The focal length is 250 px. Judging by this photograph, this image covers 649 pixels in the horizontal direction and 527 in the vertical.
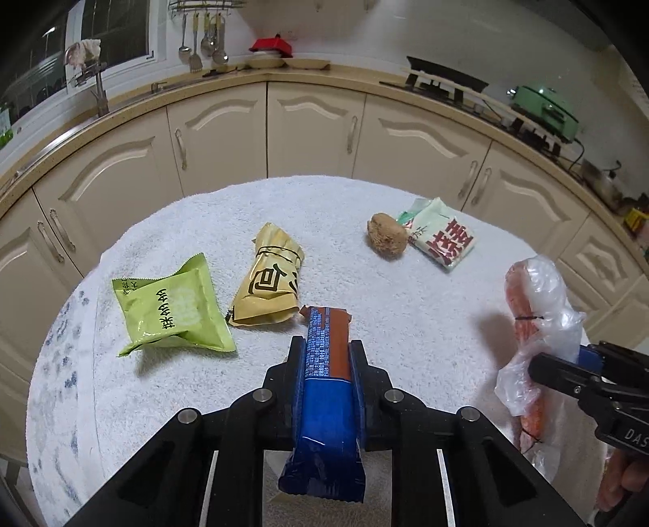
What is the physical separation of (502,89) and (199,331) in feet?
4.307

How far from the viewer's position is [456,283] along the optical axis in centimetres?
18.9

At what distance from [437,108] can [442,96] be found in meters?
0.178

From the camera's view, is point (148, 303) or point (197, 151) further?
point (197, 151)

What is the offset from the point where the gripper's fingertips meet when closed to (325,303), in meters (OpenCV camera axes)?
(0.000, -0.015, 0.039)

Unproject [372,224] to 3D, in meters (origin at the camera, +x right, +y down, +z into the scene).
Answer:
(0.039, -0.041, 0.205)

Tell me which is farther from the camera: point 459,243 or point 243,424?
point 459,243

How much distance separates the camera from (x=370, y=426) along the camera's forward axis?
0.217ft

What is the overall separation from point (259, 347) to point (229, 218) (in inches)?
5.06

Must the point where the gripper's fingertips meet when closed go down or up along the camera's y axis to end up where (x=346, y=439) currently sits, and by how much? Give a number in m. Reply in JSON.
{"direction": "down", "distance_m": 0.020}

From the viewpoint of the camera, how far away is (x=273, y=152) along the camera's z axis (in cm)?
92.7

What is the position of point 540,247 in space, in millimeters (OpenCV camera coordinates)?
(682, -81, 587)

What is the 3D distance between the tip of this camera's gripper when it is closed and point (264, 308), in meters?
0.039

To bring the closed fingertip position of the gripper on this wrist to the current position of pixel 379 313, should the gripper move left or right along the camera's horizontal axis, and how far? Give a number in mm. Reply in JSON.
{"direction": "right", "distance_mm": 37}

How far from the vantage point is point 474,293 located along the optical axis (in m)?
0.184

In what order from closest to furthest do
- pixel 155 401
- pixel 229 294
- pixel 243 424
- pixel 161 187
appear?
pixel 243 424 → pixel 155 401 → pixel 229 294 → pixel 161 187

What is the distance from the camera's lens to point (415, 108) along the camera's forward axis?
56.3 centimetres

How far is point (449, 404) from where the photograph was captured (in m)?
0.127

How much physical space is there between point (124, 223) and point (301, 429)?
73.4 cm

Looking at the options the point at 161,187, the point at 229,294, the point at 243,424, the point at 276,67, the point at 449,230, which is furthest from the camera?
the point at 276,67

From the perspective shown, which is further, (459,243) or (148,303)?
(459,243)

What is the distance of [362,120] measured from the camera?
0.672 metres

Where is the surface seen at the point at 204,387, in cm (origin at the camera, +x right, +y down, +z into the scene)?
(-6.8, 6.5, 12.2)

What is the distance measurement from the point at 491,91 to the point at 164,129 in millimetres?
1258

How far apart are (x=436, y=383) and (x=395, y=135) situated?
2.351 feet

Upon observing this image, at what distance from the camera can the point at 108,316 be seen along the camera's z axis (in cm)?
13.6

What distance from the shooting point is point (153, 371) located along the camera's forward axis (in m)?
0.121
